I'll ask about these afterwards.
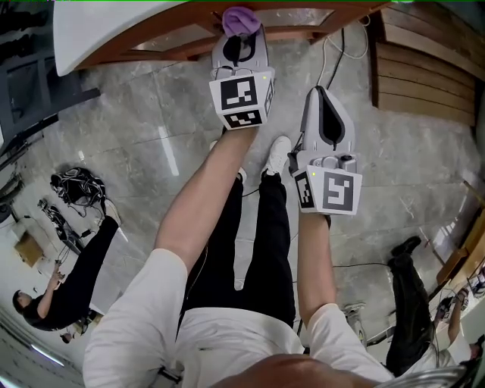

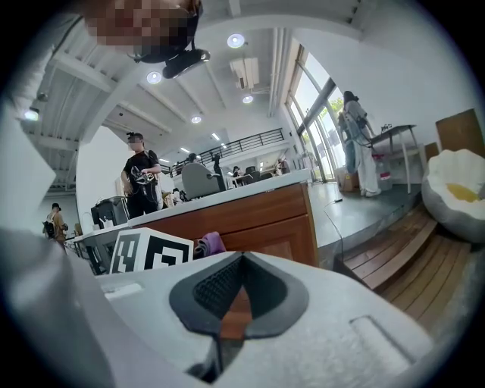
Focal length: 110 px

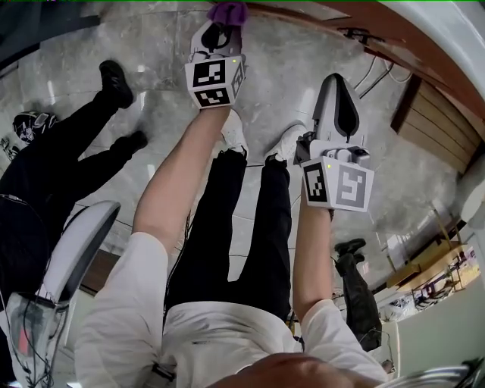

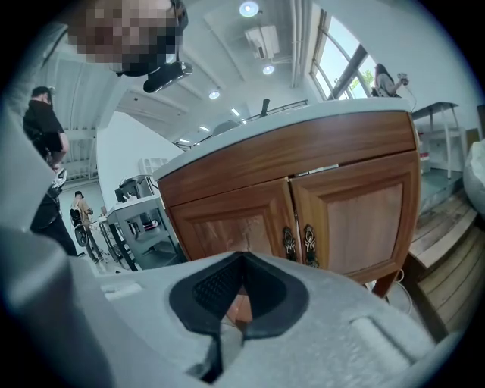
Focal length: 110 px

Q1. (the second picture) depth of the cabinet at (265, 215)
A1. 0.26 metres

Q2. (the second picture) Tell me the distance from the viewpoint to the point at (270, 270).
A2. 0.07 metres

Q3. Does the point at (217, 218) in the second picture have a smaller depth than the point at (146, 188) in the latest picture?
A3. yes

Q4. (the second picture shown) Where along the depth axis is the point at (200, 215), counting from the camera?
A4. 0.27 metres

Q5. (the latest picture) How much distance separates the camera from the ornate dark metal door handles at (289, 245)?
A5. 0.18 metres

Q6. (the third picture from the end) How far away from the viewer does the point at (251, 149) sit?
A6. 6.17 metres

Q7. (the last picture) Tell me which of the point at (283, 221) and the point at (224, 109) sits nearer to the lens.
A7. the point at (283, 221)

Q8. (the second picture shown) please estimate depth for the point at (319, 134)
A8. 3.48 metres

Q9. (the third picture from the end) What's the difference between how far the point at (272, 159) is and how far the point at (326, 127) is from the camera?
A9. 3.19 metres

